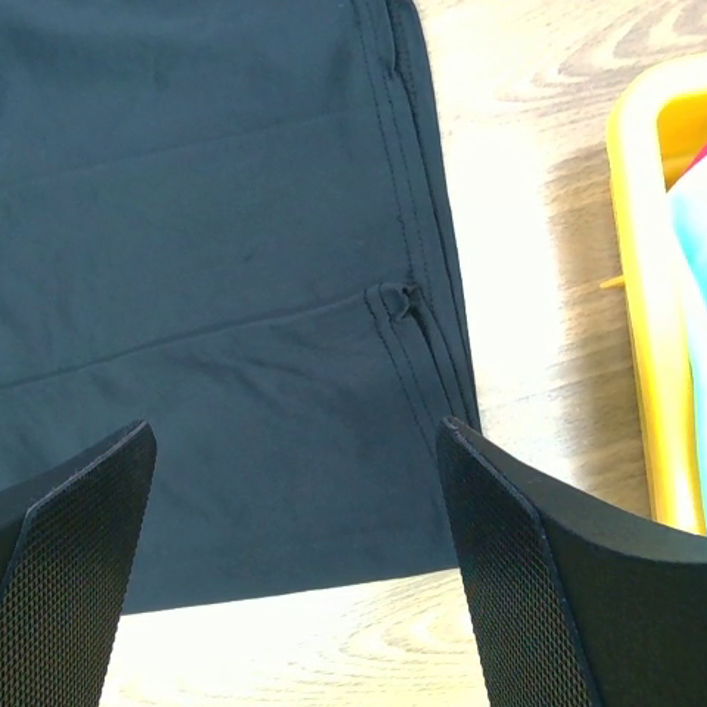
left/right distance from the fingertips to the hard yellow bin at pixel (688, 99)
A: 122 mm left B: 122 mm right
B

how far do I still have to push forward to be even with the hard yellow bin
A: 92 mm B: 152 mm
A

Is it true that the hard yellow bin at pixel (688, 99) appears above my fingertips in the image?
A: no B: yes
B

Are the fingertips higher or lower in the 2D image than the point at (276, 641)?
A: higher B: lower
A

